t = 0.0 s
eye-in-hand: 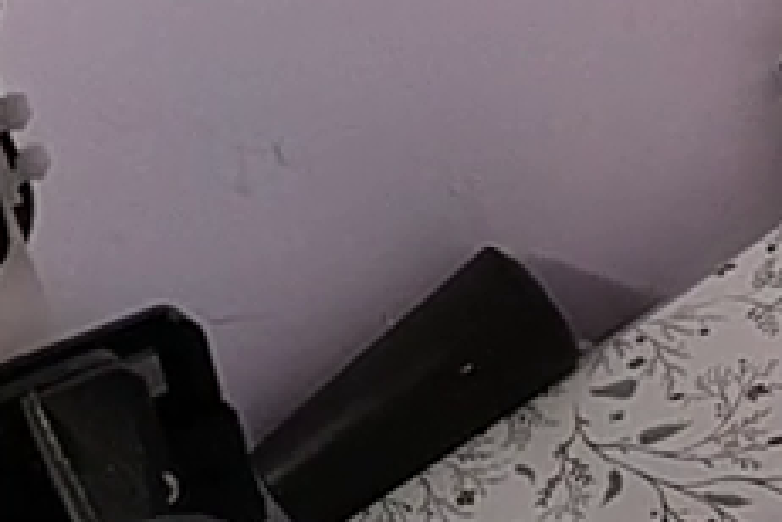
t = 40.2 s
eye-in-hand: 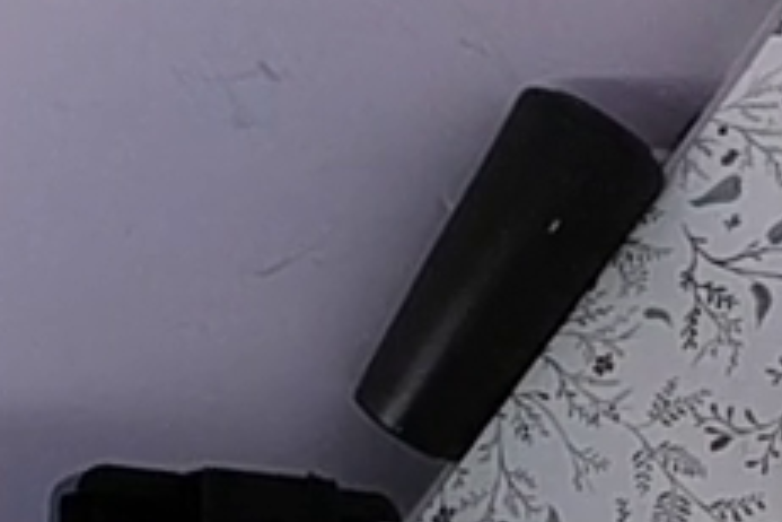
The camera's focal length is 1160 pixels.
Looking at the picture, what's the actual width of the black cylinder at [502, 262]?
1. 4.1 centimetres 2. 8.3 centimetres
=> 2
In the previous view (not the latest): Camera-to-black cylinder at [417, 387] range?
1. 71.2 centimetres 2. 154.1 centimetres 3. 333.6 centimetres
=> 1
